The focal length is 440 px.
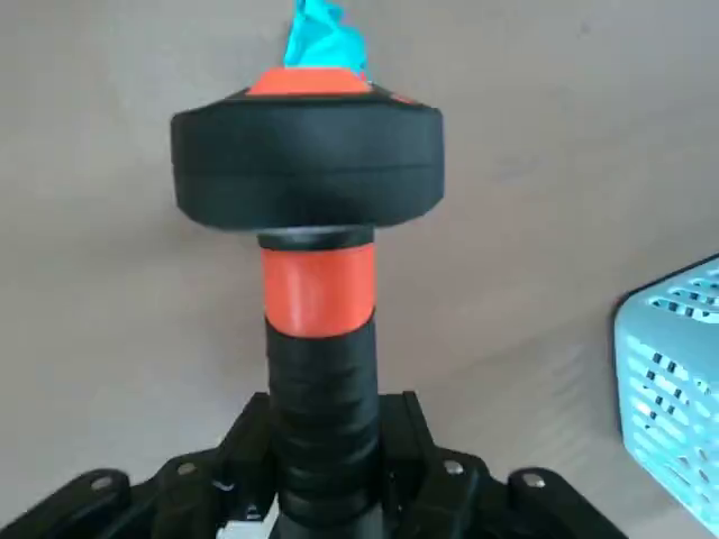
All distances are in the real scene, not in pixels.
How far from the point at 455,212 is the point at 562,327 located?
0.451 feet

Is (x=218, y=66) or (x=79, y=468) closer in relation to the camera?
(x=218, y=66)

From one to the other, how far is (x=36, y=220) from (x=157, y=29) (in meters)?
0.121

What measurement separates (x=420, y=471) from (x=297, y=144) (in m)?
0.080

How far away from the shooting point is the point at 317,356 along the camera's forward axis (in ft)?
0.317

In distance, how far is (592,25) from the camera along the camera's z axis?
0.280 m

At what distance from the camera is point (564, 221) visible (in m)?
0.317

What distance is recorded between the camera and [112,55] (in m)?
0.220

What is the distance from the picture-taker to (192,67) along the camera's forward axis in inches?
9.09

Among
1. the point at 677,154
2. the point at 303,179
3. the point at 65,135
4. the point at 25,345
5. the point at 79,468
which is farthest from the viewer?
the point at 677,154

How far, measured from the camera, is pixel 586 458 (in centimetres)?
39.5

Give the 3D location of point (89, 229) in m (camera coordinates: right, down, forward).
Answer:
(-0.153, -0.025, 0.240)

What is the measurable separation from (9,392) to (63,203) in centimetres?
11.9

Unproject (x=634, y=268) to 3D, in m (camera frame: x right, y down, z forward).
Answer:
(0.217, -0.004, 0.346)

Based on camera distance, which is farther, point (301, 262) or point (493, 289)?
point (493, 289)

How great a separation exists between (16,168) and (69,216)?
0.106 feet

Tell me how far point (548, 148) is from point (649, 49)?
0.096 meters

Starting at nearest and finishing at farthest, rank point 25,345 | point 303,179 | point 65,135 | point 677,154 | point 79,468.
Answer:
point 303,179, point 65,135, point 25,345, point 79,468, point 677,154

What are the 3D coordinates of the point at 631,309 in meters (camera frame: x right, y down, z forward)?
(0.209, 0.027, 0.335)

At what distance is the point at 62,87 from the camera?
0.219 metres

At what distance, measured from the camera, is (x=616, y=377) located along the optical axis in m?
0.375

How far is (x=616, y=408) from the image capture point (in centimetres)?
38.6

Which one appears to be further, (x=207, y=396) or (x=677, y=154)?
(x=677, y=154)
